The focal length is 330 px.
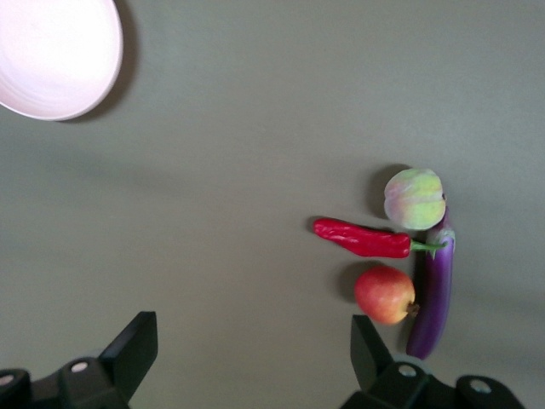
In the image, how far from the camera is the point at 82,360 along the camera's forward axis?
0.106 m

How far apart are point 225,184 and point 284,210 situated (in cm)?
9.1

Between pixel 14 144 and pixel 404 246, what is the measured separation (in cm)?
54.0

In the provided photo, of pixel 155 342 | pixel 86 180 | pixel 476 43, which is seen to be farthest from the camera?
pixel 86 180

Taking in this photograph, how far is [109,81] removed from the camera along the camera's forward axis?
0.396 meters

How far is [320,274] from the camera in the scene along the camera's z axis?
1.622 ft

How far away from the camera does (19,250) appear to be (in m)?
0.481

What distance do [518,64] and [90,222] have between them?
605 mm

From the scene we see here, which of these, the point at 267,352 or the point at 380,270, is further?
the point at 267,352

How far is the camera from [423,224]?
403 mm

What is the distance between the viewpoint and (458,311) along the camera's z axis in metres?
0.511

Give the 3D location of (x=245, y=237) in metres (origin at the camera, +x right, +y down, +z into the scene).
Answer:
(-0.043, 0.042, 0.477)

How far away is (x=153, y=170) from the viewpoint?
44.8 centimetres

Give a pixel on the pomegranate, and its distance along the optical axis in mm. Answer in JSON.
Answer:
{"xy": [386, 295], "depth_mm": 428}

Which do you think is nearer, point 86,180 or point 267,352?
point 86,180

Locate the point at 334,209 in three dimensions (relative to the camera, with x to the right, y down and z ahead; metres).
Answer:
(0.083, 0.001, 0.466)

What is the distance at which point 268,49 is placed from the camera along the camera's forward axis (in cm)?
40.6

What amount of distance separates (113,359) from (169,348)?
46.4 centimetres
